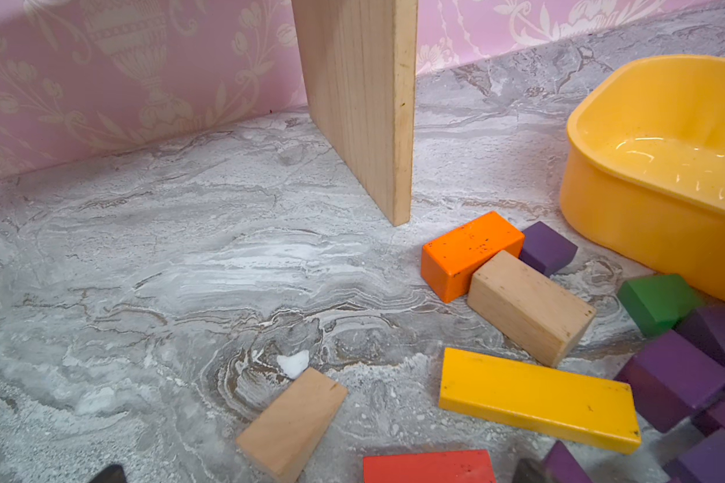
Compared with the right side of the image, does the left side show more or less of the brick seen at <674, 376>? -> Less.
Would the yellow block seen at <562, 405> survive a crop that discards the right half of the image? -> No.
From the camera's view, is the claim 'the brick seen at <674, 376> is not left of the yellow block seen at <562, 405>' mistaken? -> No.
